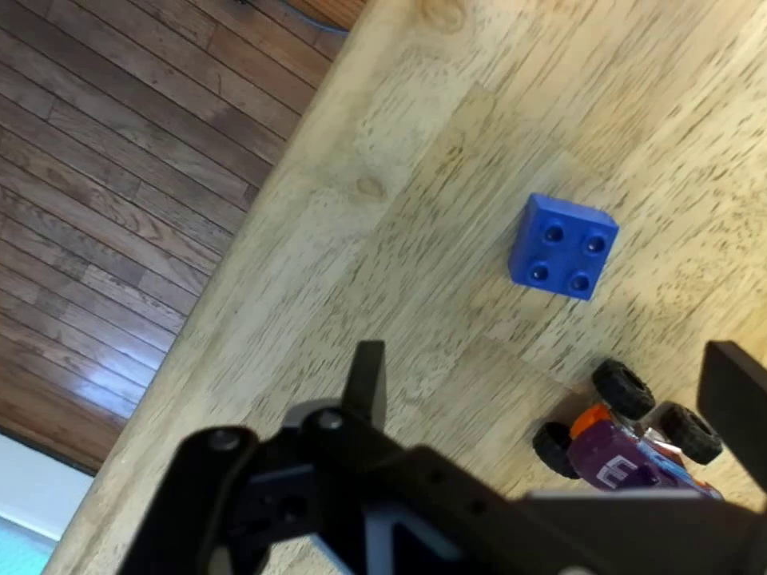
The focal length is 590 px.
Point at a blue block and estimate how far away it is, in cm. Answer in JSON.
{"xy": [568, 230], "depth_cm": 21.5}
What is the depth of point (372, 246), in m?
0.242
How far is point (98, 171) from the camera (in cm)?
120.9
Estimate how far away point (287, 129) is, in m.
1.151
